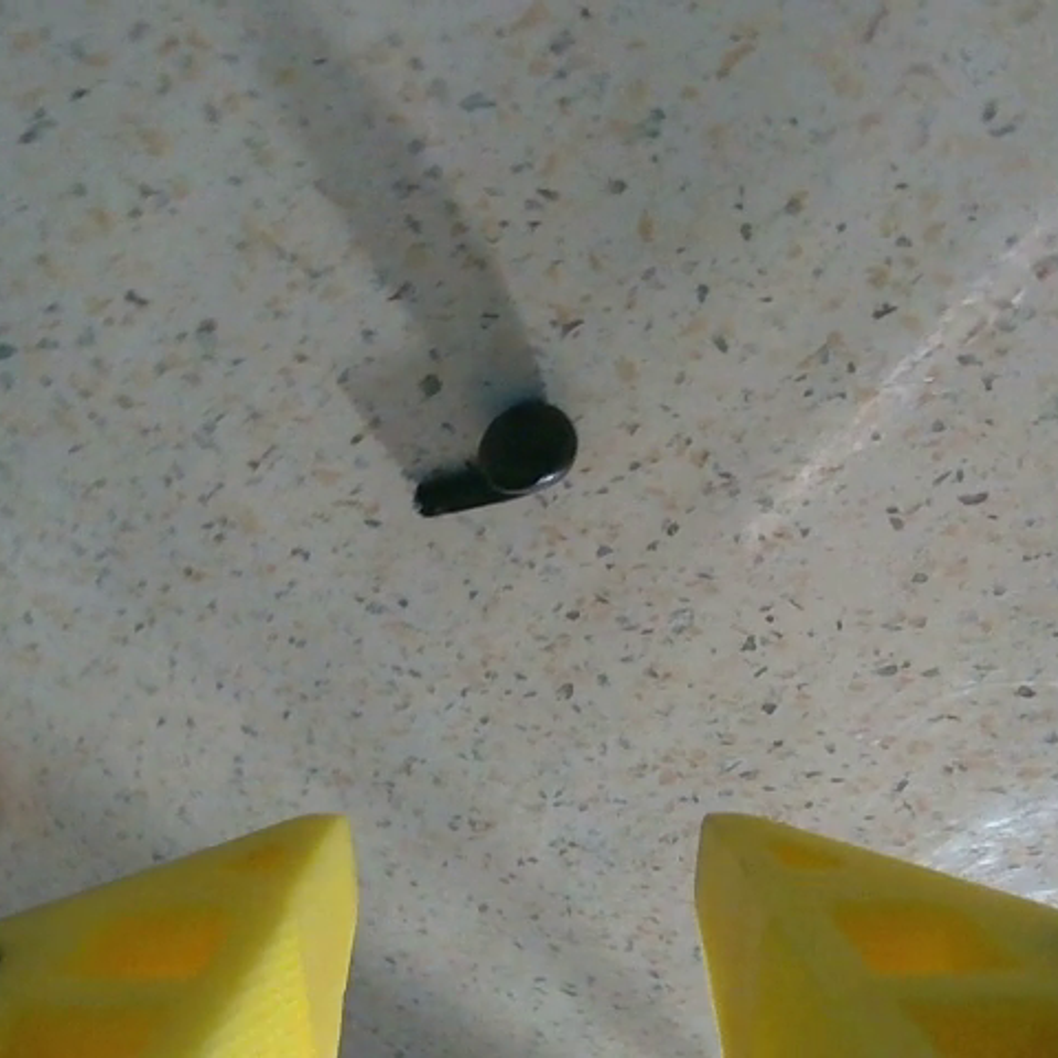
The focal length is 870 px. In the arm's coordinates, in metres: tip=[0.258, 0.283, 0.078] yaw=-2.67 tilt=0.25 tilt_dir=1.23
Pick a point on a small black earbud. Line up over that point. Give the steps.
Small black earbud: pixel (525, 452)
Going straight down, the gripper lands at: (594, 512)
Gap right in the picture: about -0.010 m
Gap up in the picture: about 0.015 m
Picture right, in the arm's axes = (cos(yaw), sin(yaw)) = (cos(-2.67), sin(-2.67)) = (-0.891, -0.454)
Picture up, in the arm's axes = (-sin(yaw), cos(yaw)) = (0.454, -0.891)
Move = gap right * picture right + gap up * picture up = -0.010 * (-0.891, -0.454) + 0.015 * (0.454, -0.891) = (0.016, -0.009) m
Goal = tip + move = (0.258, 0.283) + (0.016, -0.009) = (0.274, 0.274) m
Distance to move = sqrt(0.016^2 + (-0.009)^2) = 0.018 m
Lined up already (within 0.02 m)? 0.018 < 0.02, so yes
